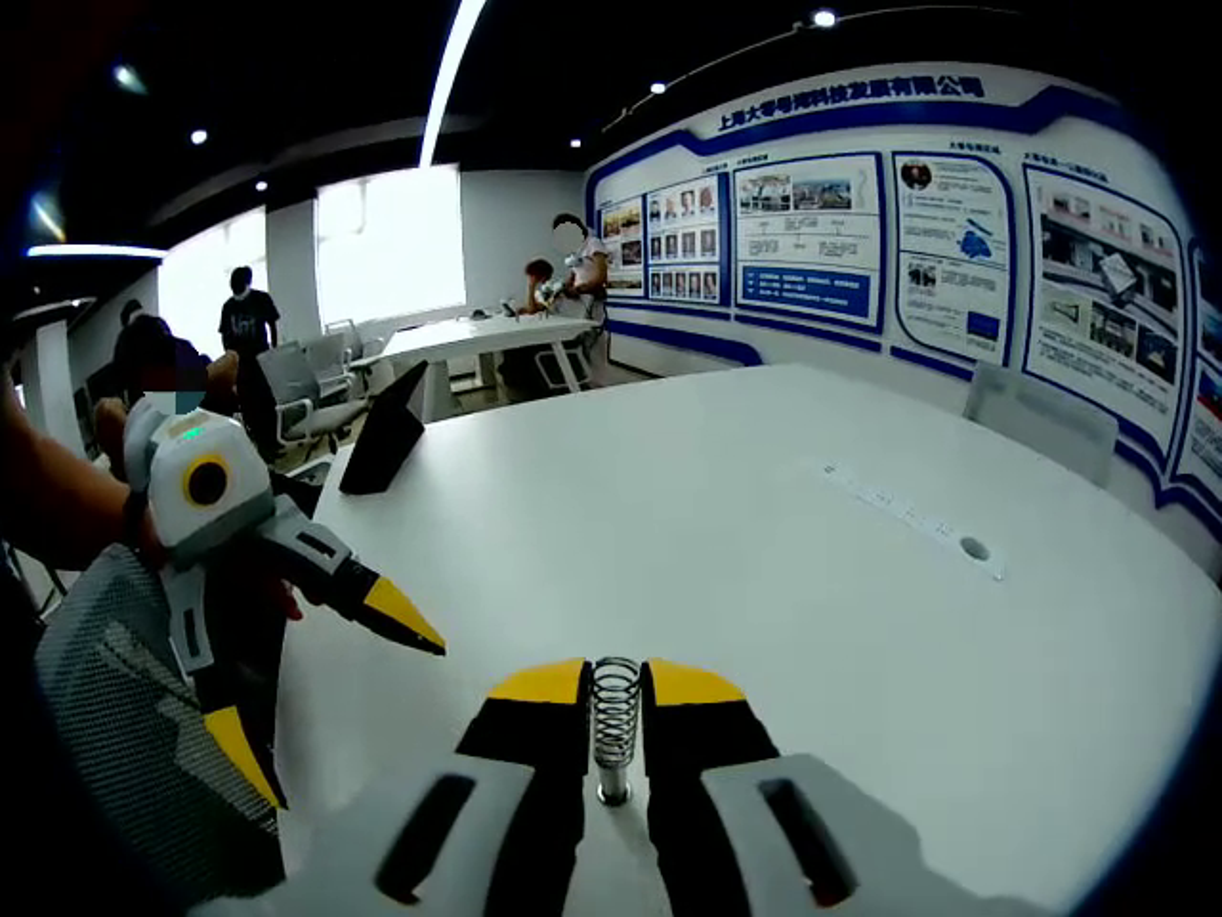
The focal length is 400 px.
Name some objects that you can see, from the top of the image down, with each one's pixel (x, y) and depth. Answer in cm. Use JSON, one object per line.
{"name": "gray mesh chair", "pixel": [348, 329], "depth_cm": 328.5}
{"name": "white table", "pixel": [438, 342], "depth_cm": 174.9}
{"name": "gray mesh chair", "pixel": [302, 415], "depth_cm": 170.8}

